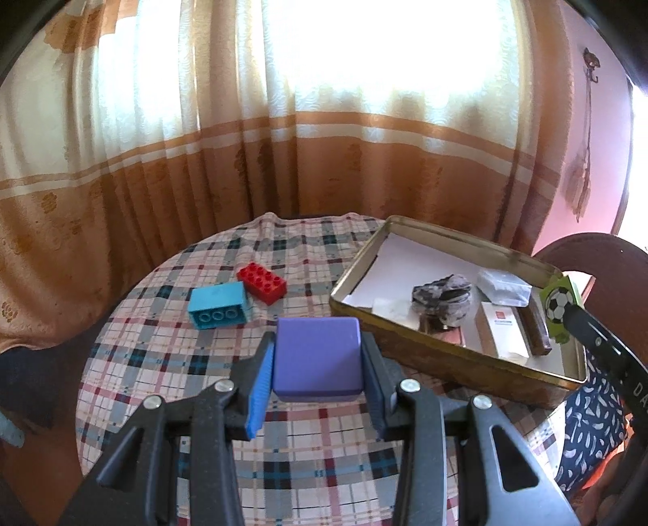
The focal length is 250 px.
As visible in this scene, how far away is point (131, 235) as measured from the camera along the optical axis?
938 mm

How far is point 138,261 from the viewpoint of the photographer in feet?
3.474

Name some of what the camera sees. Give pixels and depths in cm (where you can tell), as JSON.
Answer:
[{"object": "white box", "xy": [501, 329], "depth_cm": 19.4}, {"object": "checked tablecloth", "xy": [315, 437], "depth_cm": 17.2}, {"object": "red brick", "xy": [262, 283], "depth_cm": 29.5}, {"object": "clear plastic case", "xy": [504, 287]}, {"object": "purple block", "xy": [318, 364], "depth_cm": 10.1}, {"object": "green brick", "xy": [557, 306]}]

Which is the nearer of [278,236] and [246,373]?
[246,373]

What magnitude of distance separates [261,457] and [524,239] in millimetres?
635

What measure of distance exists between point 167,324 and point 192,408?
0.239 meters

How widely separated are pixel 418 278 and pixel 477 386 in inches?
6.28

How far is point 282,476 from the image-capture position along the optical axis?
144 millimetres

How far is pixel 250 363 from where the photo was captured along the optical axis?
9.1 cm

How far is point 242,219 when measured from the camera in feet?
2.303

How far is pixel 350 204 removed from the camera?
61.2 cm

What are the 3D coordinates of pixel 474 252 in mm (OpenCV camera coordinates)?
(226, -35, 304)

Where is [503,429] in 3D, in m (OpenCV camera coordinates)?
(0.056, 0.046, 0.048)

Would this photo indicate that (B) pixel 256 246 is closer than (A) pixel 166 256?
Yes

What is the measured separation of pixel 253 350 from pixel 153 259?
43.24 inches

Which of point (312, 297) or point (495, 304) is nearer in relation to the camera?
point (495, 304)

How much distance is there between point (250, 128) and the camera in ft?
1.802

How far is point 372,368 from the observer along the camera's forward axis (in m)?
0.089
